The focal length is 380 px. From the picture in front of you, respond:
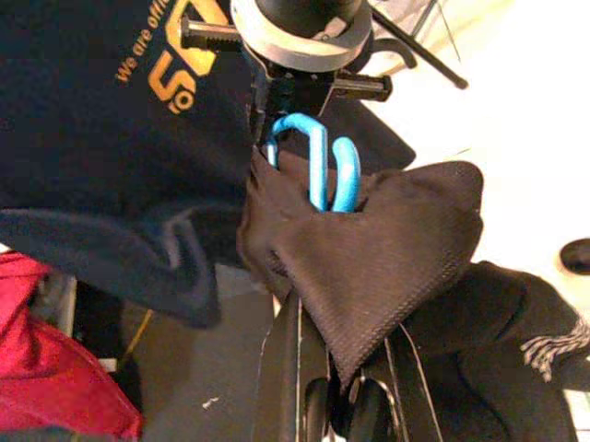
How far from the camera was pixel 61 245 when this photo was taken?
1.117 ft

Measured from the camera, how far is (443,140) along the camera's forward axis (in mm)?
948

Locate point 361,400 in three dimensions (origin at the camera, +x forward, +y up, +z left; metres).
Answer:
(0.064, -0.031, -0.011)

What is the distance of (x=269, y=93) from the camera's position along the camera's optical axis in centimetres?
19.9

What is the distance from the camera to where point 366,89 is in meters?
0.244

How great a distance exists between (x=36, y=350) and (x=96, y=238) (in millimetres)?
1007

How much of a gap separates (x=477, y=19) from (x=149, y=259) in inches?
41.19

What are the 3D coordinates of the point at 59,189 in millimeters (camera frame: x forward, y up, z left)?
(345, 29, 222)

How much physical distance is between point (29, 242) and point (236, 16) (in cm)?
28.3

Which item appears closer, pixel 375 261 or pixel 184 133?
pixel 375 261

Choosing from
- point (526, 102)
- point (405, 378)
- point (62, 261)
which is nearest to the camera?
point (405, 378)

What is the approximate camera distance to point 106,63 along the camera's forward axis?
1.113ft

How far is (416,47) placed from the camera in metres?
0.854

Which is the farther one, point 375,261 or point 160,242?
point 160,242

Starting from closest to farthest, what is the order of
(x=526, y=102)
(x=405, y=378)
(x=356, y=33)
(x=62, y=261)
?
(x=405, y=378), (x=356, y=33), (x=62, y=261), (x=526, y=102)

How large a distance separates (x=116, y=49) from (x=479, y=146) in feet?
2.697

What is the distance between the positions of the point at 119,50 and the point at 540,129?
2.837ft

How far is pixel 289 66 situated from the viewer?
0.581 feet

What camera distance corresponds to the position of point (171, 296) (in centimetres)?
41.2

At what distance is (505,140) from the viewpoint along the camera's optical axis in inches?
34.17

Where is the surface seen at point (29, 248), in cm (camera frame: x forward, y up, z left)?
(32.6, -2.5, 23.7)

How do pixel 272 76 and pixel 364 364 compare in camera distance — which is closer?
pixel 364 364
